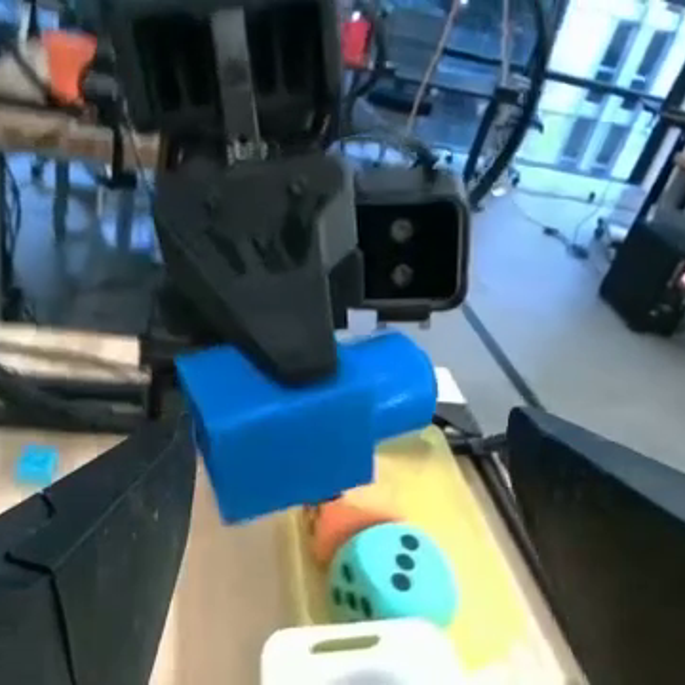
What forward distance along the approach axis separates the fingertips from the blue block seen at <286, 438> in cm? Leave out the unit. 1.7
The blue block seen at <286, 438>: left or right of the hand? left
